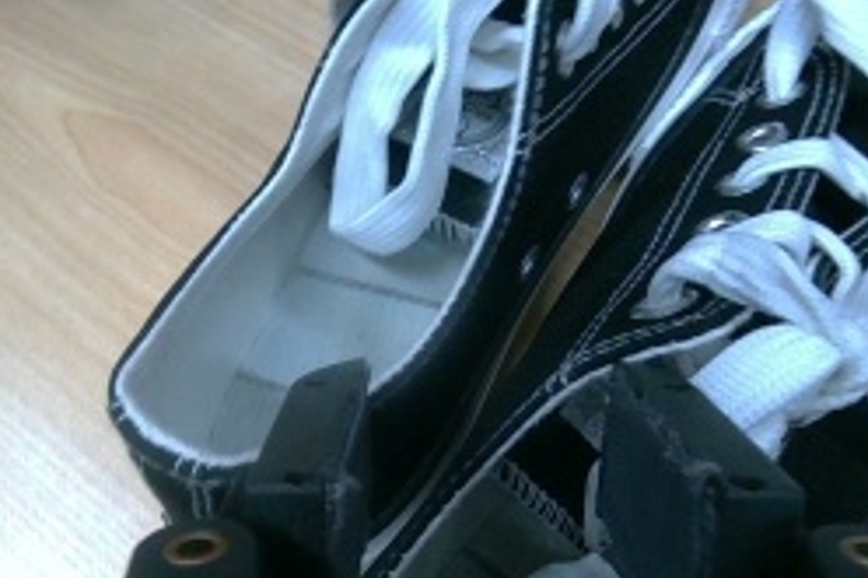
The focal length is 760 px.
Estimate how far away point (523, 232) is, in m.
0.143
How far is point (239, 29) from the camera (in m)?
0.239
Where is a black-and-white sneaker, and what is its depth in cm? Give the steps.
Position in the image: (498, 75)
Edge pixels: (296, 131), (534, 291)
Span in pixels = sqrt((534 - 296)**2 + (291 - 131)**2) = 287 px
Real span ~ 5.9 cm
Depth = focal length * real span / span in pixels = 760 * 5.9 / 287 = 15.6 cm
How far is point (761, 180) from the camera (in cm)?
13.9
